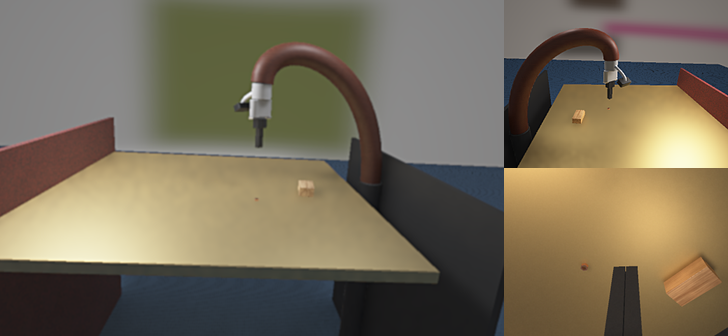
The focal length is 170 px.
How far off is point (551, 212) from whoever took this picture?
0.289 metres
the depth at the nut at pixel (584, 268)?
0.343 metres
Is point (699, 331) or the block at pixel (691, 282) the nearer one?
the block at pixel (691, 282)
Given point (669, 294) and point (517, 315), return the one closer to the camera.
point (669, 294)
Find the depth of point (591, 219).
0.290 metres
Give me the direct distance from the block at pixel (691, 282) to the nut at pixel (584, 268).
0.205 metres
